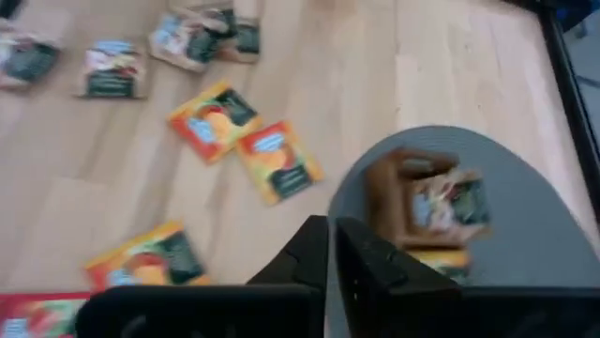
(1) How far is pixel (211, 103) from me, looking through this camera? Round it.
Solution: 31 centimetres.
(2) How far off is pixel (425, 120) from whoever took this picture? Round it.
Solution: 39 centimetres.
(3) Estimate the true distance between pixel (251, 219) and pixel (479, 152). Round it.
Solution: 31 centimetres.
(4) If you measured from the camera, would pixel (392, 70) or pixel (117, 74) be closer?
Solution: Pixel (117, 74).
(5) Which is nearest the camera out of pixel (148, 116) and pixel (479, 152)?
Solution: Pixel (148, 116).
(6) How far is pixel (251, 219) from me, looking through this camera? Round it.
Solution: 29 centimetres.
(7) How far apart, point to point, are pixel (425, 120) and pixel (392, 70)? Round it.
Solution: 8 centimetres.
